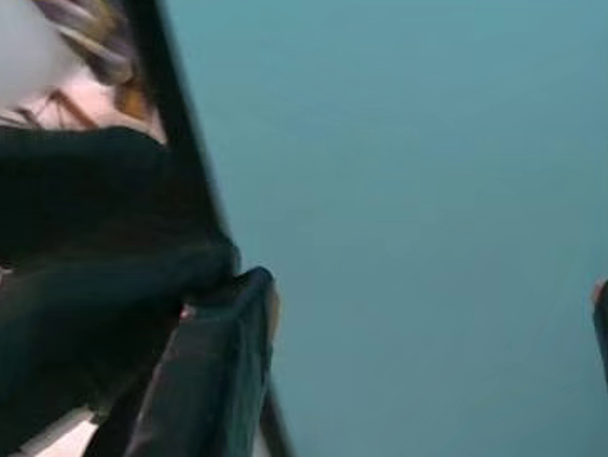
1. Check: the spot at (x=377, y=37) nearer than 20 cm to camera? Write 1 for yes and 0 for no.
0
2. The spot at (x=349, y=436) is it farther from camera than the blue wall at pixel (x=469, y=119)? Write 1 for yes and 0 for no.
1
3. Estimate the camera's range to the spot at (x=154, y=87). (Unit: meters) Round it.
around 0.51 m
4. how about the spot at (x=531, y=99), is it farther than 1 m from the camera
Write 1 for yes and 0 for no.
0
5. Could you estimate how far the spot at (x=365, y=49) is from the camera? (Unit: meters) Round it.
around 0.50 m
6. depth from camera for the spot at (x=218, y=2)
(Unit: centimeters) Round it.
around 47 cm
